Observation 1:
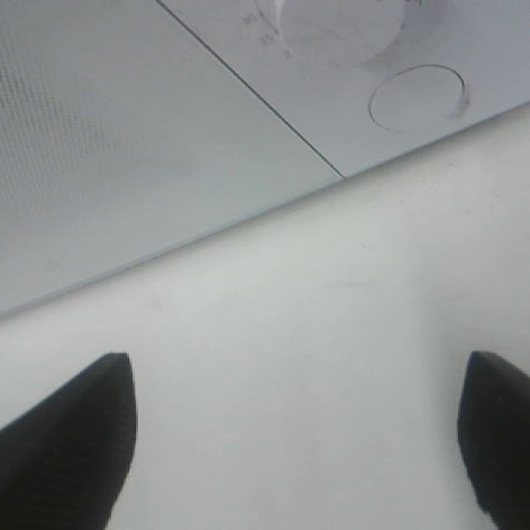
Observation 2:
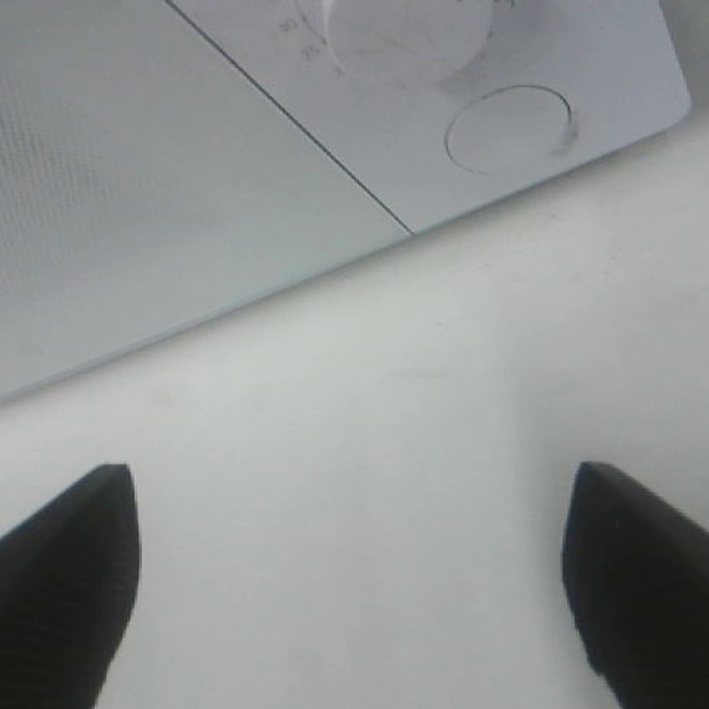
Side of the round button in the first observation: right.
